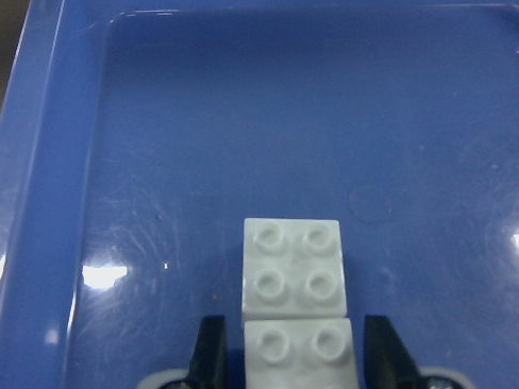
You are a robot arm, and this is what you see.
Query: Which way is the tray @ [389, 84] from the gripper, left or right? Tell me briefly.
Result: Right, no doubt.
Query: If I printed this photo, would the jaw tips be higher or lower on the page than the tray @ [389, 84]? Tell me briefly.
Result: In the photo, the jaw tips appear lower than the tray @ [389, 84].
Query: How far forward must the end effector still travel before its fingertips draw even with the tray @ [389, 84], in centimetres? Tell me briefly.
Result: Approx. 8 cm.
